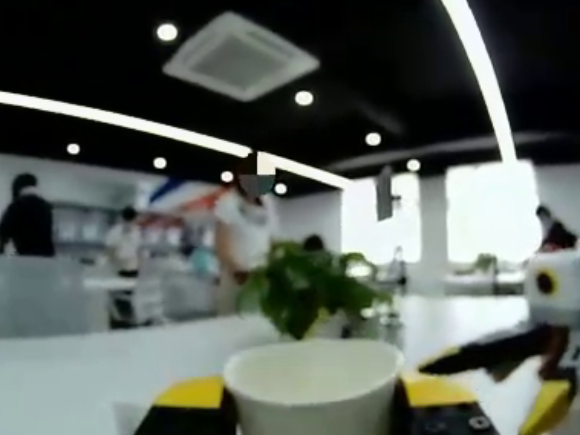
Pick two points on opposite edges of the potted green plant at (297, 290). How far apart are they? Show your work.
Real size: about 33.7 cm
Endpoints: (246, 282), (376, 304)
Size in the image = sqrt((376 - 246)^2 + (304 - 282)^2) = 132 px
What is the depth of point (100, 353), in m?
0.72
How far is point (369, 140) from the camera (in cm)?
445.1
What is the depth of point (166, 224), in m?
5.16
